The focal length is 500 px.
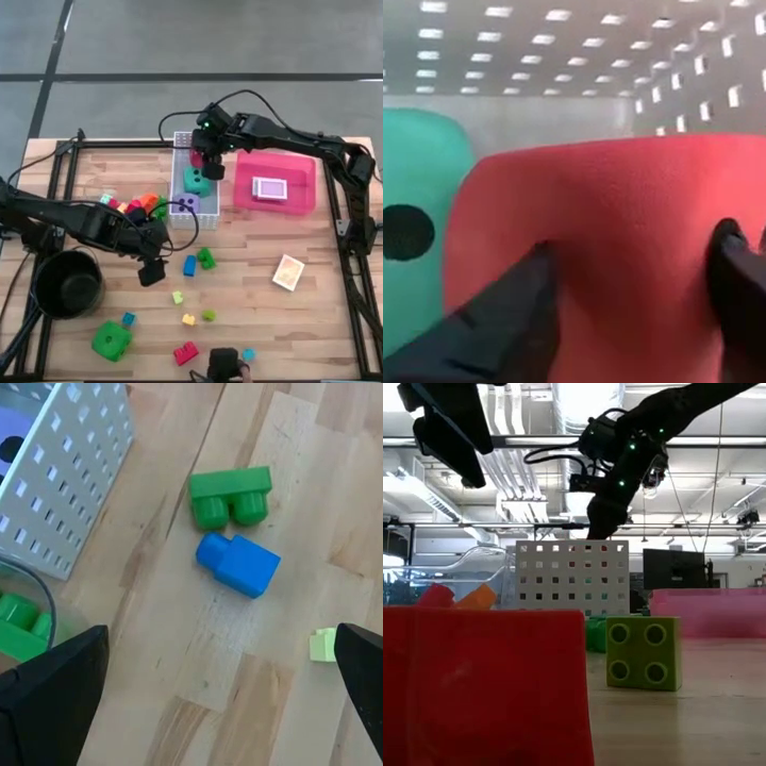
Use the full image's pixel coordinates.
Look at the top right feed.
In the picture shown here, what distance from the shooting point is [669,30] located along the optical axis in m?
0.187

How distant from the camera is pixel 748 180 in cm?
10.7

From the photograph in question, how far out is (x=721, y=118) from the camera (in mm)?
197

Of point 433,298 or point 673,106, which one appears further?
point 673,106

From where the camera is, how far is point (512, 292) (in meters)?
0.081

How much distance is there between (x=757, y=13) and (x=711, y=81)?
0.035 meters

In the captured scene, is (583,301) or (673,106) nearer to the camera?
(583,301)

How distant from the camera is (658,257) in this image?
9.2 centimetres

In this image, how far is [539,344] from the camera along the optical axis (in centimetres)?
8.5

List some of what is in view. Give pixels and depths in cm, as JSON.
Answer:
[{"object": "red die", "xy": [628, 236], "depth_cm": 9.3}]

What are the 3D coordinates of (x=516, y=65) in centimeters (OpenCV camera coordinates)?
(-2.4, -5.3, 21.2)

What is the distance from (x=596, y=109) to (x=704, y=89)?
0.071 meters

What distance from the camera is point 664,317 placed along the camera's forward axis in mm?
92

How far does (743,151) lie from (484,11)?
0.099m

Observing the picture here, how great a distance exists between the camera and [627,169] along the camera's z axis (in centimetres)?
9.5

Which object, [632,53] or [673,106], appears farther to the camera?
[673,106]

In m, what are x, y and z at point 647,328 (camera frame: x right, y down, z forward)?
(0.014, 0.025, 0.093)
